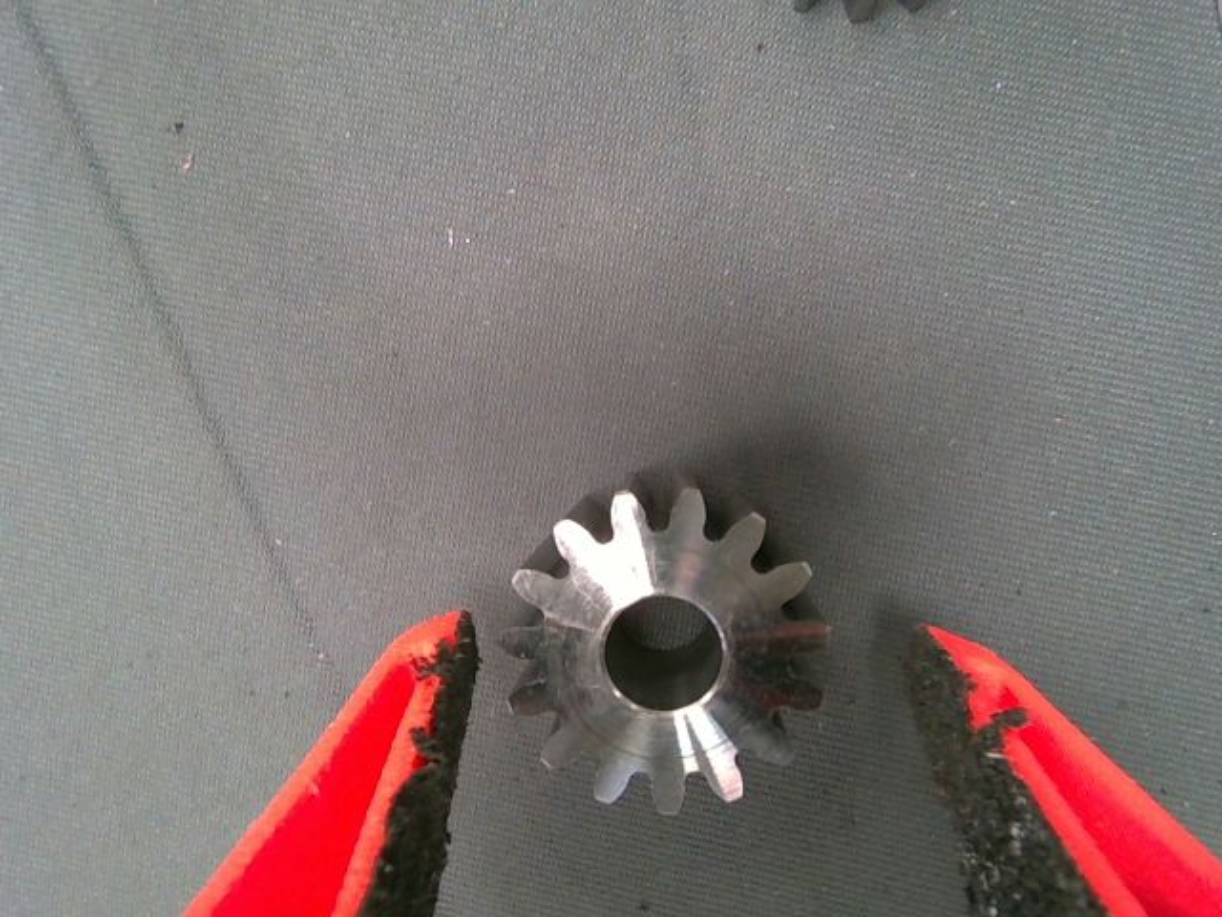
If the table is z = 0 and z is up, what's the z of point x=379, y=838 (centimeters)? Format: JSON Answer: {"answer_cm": 5.6}
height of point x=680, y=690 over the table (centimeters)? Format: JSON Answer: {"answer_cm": 1.9}
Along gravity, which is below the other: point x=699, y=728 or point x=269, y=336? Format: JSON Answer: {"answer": "point x=269, y=336"}
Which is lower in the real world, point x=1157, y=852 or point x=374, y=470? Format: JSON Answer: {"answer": "point x=374, y=470"}
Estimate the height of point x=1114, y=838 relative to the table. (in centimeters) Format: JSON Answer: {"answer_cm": 5.2}
